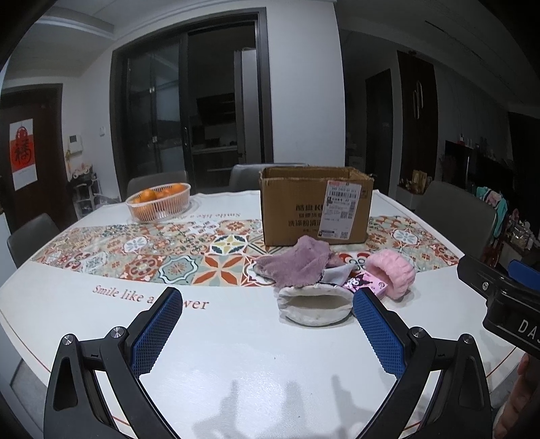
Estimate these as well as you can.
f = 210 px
* **farther target (the spot at pixel column 221, row 140, the spot at pixel column 405, row 141):** The spot at pixel column 221, row 140
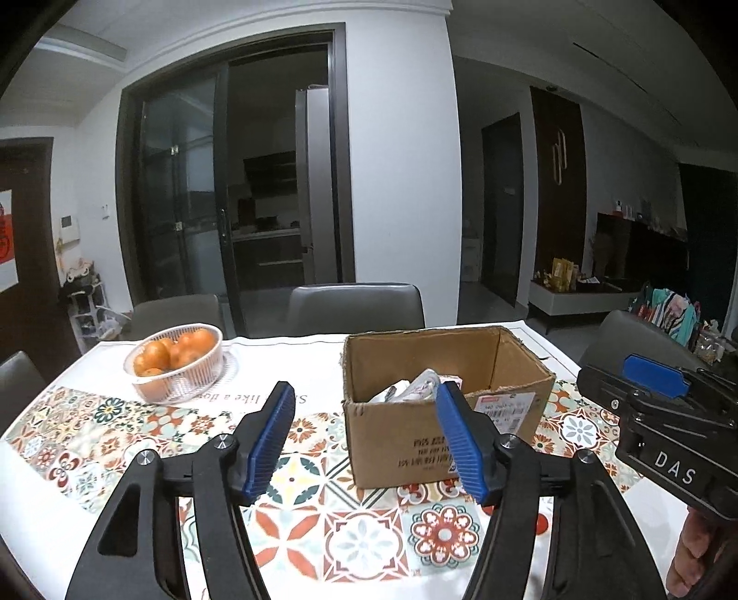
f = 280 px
* **farther target (the spot at pixel column 529, row 196, the spot at pixel column 274, row 205):** The spot at pixel column 274, row 205
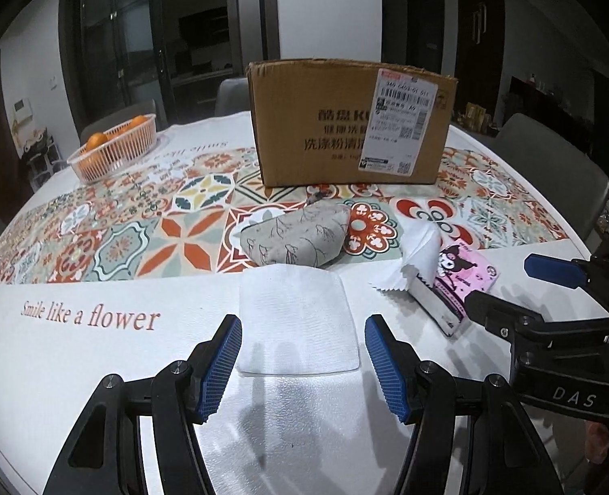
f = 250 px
* **farther target (the spot at pixel column 431, row 211, the spot at pixel column 347, row 375):** The spot at pixel column 431, row 211
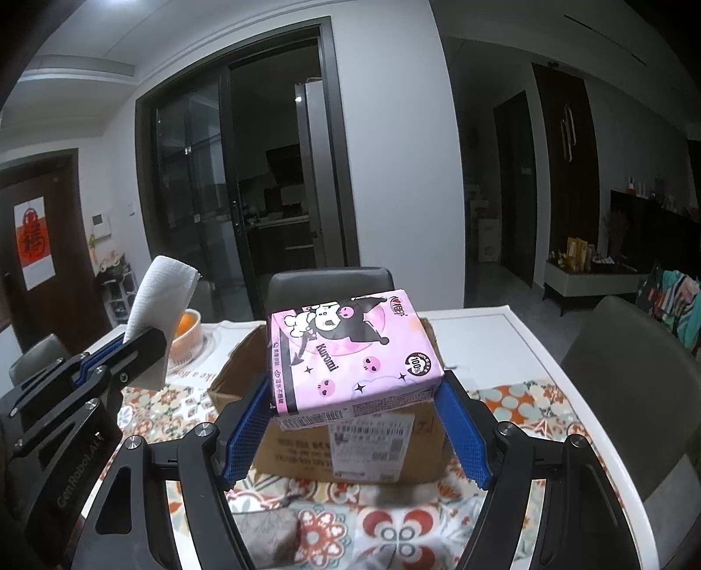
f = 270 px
* **farther target (the spot at pixel column 450, row 419, the spot at pixel column 311, row 311):** The spot at pixel column 311, row 311
